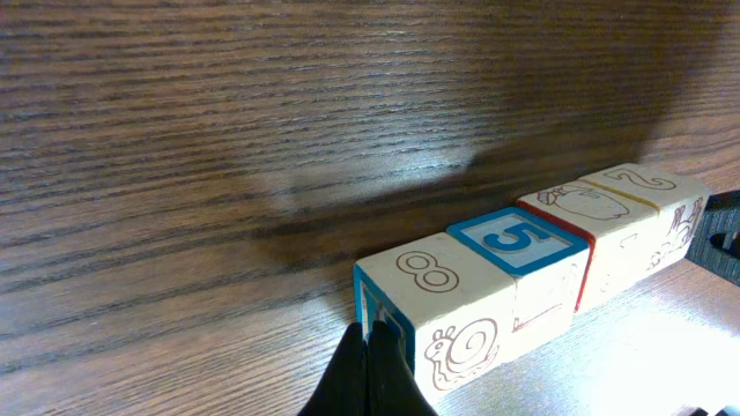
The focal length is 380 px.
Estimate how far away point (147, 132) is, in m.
0.07
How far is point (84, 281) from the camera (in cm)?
7.6
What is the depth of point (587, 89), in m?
0.12
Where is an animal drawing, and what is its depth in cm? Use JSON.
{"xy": [460, 353], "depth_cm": 9.1}
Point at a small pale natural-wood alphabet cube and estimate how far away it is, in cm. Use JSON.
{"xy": [433, 289], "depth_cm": 9.1}
